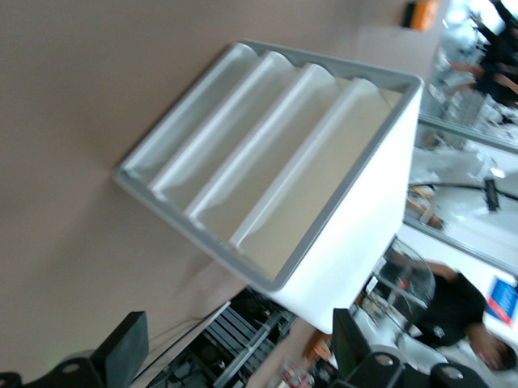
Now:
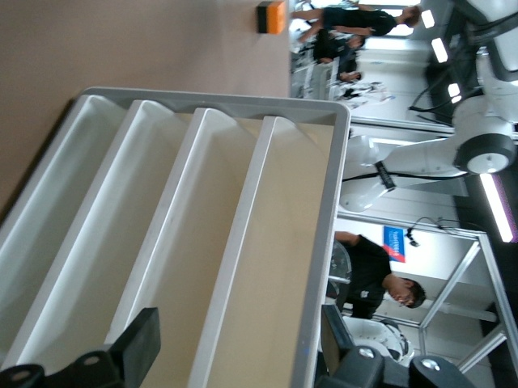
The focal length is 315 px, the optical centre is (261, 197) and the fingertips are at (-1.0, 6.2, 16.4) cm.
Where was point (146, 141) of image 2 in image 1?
[267, 82]
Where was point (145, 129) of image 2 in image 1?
[269, 74]
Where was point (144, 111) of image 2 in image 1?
[273, 61]
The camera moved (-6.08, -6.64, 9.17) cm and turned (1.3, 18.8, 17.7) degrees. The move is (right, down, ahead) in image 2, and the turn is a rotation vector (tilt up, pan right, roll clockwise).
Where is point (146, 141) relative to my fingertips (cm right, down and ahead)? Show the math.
Same point in image 1: (267, 82)
Lens distortion: small
Without the rotation = (267, 82) rotated by (-1.3, -18.8, -17.7) degrees = (125, 103)
Shift in y = 103 − 141 = -38 px
Pixels from centre = 103 − 197 = -94 px
Depth = (focal length × move down − pixels from centre × move ahead) / shift = (315 × (-6.64) − (-94) × 9.17) / (-38) = (-2091.6 − (-861.98)) / (-38) = -1229.62 / (-38) = 32.4 cm
Right of the camera ≈ -12.0 cm
Down from the camera ≈ -5.9 cm
Offset = (right, down, depth) − fingertips = (-12.0, -5.9, 32.4) − (-1.0, 6.2, 16.4) = (-11.0, -12.1, 16.0) cm
Would the fingertips close on that exact spot? no
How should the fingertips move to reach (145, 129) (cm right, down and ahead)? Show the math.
Same point in image 1: (269, 74)
Lens distortion: small
Without the rotation = (269, 74) rotated by (-1.3, -18.8, -17.7) degrees = (125, 94)
Shift in y = 94 − 129 = -35 px
Pixels from centre = 94 − 197 = -103 px
Depth = (focal length × move down − pixels from centre × move ahead) / shift = (315 × (-6.64) − (-103) × 9.17) / (-35) = (-2091.6 − (-944.51)) / (-35) = -1147.09 / (-35) = 32.8 cm
Right of the camera = (x − centre x) × depth / focal length = (145 − 261) × 32.8 / 315 = -12.1 cm
Down from the camera = (y − centre y) × depth / focal length = (129 − 197) × 32.8 / 315 = -7.1 cm
Offset = (right, down, depth) − fingertips = (-12.1, -7.1, 32.8) − (-1.0, 6.2, 16.4) = (-11.1, -13.3, 16.4) cm
Would the fingertips close on that exact spot? no
